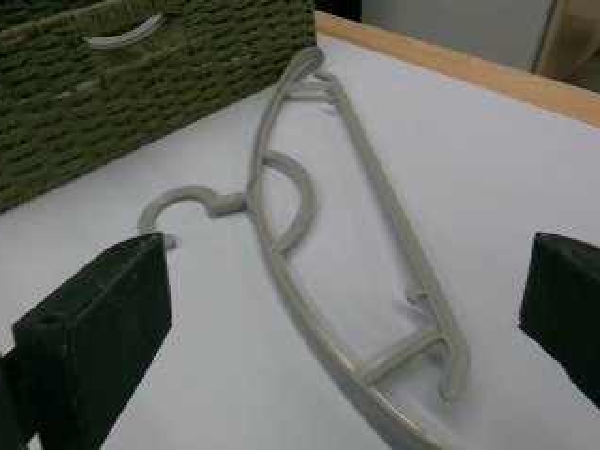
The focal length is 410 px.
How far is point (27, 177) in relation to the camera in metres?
0.33

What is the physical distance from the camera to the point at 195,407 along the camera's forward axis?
0.21 metres

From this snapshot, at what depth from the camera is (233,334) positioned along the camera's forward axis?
0.774 feet

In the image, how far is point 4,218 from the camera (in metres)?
0.33

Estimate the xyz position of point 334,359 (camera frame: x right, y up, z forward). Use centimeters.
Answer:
(1.8, -6.9, 20.9)

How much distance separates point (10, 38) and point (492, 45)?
144.8 cm

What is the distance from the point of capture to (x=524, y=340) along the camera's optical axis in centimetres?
21.4

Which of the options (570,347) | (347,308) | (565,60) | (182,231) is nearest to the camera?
(570,347)

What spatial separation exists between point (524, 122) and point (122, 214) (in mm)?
343

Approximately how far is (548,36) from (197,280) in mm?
1412

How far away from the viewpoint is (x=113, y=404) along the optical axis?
7.1cm

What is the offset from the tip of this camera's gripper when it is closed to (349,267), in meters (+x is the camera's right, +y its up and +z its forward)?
(0.021, -0.021, 0.149)

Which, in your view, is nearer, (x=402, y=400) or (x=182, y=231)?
(x=402, y=400)

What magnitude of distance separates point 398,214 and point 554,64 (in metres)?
1.42

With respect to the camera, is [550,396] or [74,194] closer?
[550,396]

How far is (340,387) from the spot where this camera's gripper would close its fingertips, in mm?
123

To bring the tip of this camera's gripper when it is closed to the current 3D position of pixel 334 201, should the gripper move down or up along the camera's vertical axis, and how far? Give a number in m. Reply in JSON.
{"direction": "up", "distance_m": 0.024}

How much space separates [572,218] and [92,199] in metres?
0.36

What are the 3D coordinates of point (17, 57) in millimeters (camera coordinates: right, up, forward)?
(-200, 119, 291)

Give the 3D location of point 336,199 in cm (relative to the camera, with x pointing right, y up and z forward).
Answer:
(2.8, 1.9, 30.6)

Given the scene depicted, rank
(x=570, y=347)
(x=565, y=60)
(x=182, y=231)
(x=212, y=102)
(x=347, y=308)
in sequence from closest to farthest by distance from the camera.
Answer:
(x=570, y=347) → (x=347, y=308) → (x=182, y=231) → (x=212, y=102) → (x=565, y=60)

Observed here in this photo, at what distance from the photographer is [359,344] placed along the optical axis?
22.4 centimetres

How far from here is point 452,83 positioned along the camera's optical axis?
40.7cm

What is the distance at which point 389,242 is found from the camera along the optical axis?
0.892ft

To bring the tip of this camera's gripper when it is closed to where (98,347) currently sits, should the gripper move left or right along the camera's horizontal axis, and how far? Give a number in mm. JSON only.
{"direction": "left", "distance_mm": 44}

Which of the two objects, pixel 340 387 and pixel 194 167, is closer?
pixel 340 387

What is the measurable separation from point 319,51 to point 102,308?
427mm
